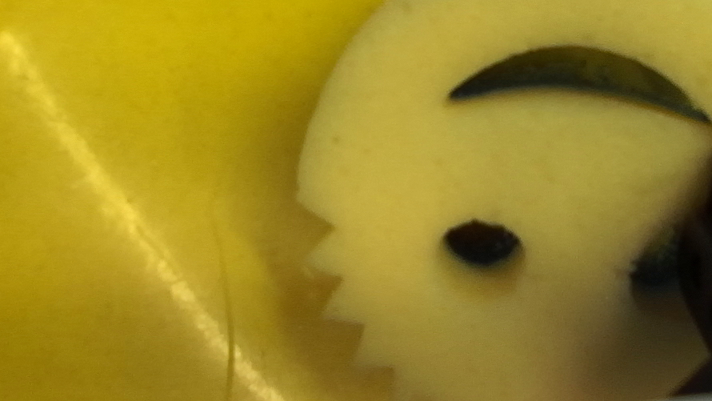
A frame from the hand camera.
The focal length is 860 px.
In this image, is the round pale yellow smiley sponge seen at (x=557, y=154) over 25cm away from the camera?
no
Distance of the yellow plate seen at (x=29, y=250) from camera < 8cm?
no
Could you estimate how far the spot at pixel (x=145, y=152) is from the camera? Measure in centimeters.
19.1cm
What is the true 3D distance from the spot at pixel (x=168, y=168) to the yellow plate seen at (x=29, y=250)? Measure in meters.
0.036m
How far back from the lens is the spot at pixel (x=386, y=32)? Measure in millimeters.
140mm
